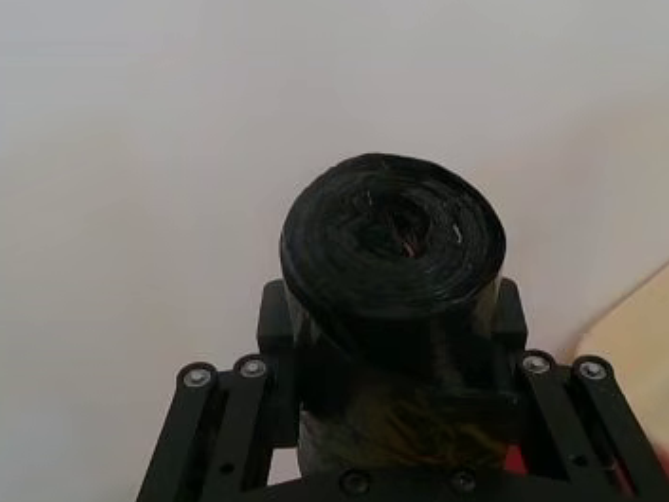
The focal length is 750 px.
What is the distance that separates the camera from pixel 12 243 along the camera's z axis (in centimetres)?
24.4

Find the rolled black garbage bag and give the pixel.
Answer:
(393, 241)

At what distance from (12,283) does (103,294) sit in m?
0.031

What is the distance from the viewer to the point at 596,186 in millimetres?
435

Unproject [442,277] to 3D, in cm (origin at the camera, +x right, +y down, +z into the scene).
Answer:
(2.0, 0.5, 14.0)

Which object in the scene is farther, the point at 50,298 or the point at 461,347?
the point at 50,298

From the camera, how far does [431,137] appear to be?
0.346m

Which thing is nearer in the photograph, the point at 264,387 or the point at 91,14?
the point at 264,387

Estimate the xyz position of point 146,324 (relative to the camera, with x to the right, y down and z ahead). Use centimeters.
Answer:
(-7.0, 2.8, 28.3)

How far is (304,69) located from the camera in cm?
29.4

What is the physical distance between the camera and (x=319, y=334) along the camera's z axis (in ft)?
0.471

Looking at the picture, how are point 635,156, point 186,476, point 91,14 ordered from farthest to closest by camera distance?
point 635,156 → point 91,14 → point 186,476

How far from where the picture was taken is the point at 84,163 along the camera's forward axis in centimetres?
25.1

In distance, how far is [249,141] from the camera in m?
0.286

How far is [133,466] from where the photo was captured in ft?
0.976

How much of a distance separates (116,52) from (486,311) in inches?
6.48

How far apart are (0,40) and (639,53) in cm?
34.3
